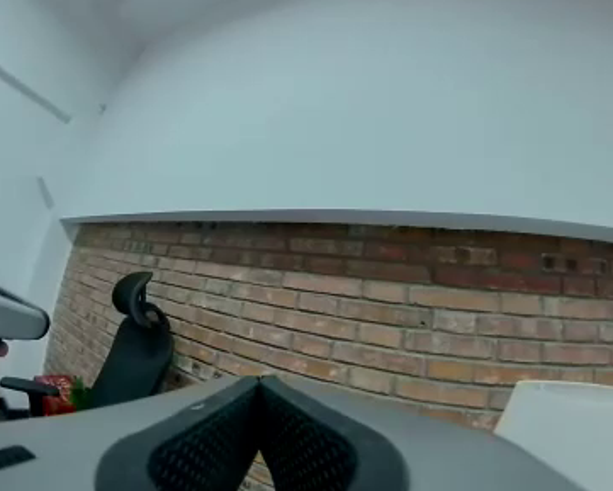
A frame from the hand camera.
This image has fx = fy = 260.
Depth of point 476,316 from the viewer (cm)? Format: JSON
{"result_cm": 60.1}
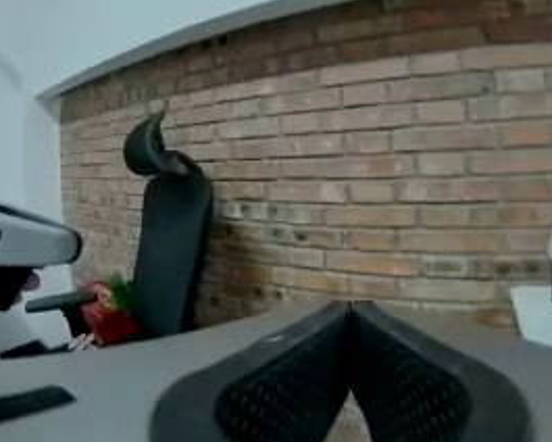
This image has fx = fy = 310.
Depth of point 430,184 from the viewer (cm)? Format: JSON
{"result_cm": 65.2}
